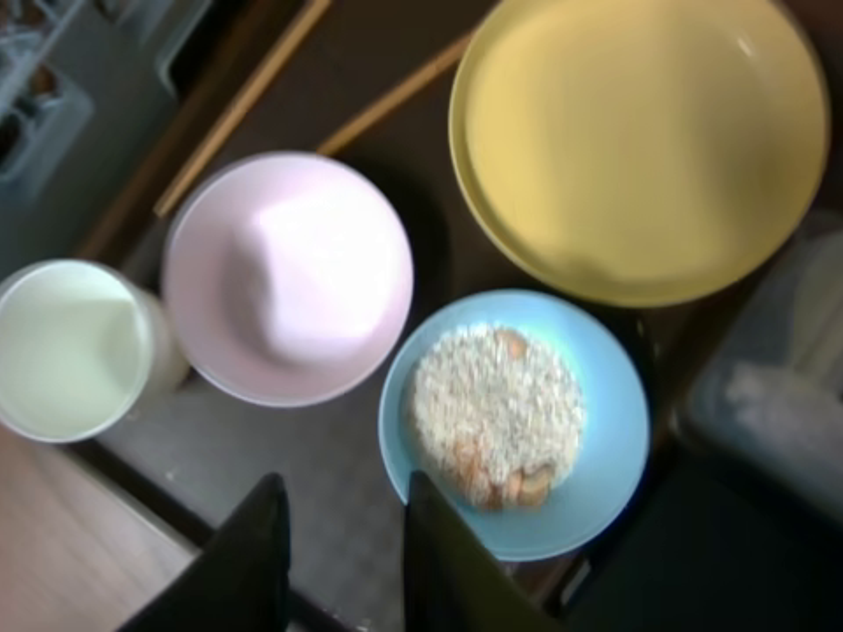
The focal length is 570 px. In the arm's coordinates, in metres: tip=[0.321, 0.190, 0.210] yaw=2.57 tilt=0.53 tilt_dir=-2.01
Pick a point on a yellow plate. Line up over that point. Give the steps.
Yellow plate: pixel (640, 143)
Going straight down, the gripper lands at: (370, 416)
Offset right in the picture ≈ 0.146 m
Offset up in the picture ≈ 0.149 m
Picture right, in the arm's axes = (cos(yaw), sin(yaw)) = (cos(2.57), sin(2.57)) = (-0.841, 0.541)
Picture up, in the arm's axes = (-sin(yaw), cos(yaw)) = (-0.541, -0.841)
Move = offset right · picture right + offset up · picture up = 0.146 · (-0.841, 0.541) + 0.149 · (-0.541, -0.841) = (-0.203, -0.046) m
Target = tip + move = (0.321, 0.190) + (-0.203, -0.046) = (0.118, 0.144) m
Distance to move = √((-0.203)² + (-0.046)²) = 0.208 m
Lined up before the move (within 0.02 m)? 0.208 ≥ 0.02, so no
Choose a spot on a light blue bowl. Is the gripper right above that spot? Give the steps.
Light blue bowl: pixel (515, 423)
Going straight down, the gripper lands at: (370, 416)
Offset right in the picture ≈ 0.075 m
Offset up in the picture ≈ -0.002 m
Picture right, in the arm's axes = (cos(yaw), sin(yaw)) = (cos(2.57), sin(2.57)) = (-0.841, 0.541)
Picture up, in the arm's axes = (-sin(yaw), cos(yaw)) = (-0.541, -0.841)
Move = offset right · picture right + offset up · picture up = 0.075 · (-0.841, 0.541) + (-0.002) · (-0.541, -0.841) = (-0.062, 0.042) m
Target = tip + move = (0.321, 0.190) + (-0.062, 0.042) = (0.259, 0.232) m
Distance to move = √((-0.062)² + 0.042²) = 0.075 m
Lined up (within 0.02 m)? 0.075 ≥ 0.02, so no
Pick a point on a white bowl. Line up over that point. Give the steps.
White bowl: pixel (288, 278)
Going straight down, the gripper lands at: (370, 416)
Offset right in the picture ≈ -0.045 m
Offset up in the picture ≈ 0.076 m
Picture right, in the arm's axes = (cos(yaw), sin(yaw)) = (cos(2.57), sin(2.57)) = (-0.841, 0.541)
Picture up, in the arm's axes = (-sin(yaw), cos(yaw)) = (-0.541, -0.841)
Move = offset right · picture right + offset up · picture up = -0.045 · (-0.841, 0.541) + 0.076 · (-0.541, -0.841) = (-0.003, -0.088) m
Target = tip + move = (0.321, 0.190) + (-0.003, -0.088) = (0.318, 0.102) m
Distance to move = √((-0.003)² + (-0.088)²) = 0.088 m
Lined up before the move (within 0.02 m)? 0.088 ≥ 0.02, so no
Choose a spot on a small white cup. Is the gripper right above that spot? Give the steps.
Small white cup: pixel (64, 351)
Going straight down, the gripper lands at: (370, 416)
Offset right in the picture ≈ -0.142 m
Offset up in the picture ≈ 0.032 m
Picture right, in the arm's axes = (cos(yaw), sin(yaw)) = (cos(2.57), sin(2.57)) = (-0.841, 0.541)
Picture up, in the arm's axes = (-sin(yaw), cos(yaw)) = (-0.541, -0.841)
Move = offset right · picture right + offset up · picture up = -0.142 · (-0.841, 0.541) + 0.032 · (-0.541, -0.841) = (0.102, -0.104) m
Target = tip + move = (0.321, 0.190) + (0.102, -0.104) = (0.423, 0.086) m
Distance to move = √(0.102² + (-0.104)²) = 0.146 m
Lined up (within 0.02 m)? 0.146 ≥ 0.02, so no
